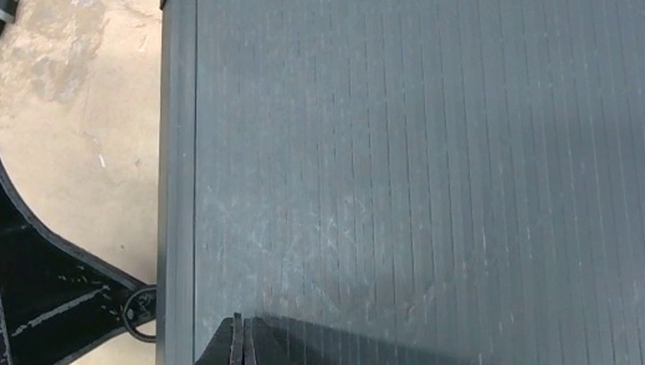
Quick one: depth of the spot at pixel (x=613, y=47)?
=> 13.4 cm.
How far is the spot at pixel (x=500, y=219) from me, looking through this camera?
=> 13.6 cm.
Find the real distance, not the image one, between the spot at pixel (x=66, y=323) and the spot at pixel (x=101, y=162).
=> 12.2 cm.
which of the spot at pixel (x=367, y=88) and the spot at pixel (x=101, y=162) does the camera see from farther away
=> The spot at pixel (x=101, y=162).
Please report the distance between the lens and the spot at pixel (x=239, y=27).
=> 16.6 cm.
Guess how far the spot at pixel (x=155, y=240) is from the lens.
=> 28.7 cm.
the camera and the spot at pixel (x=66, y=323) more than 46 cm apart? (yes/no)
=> No.
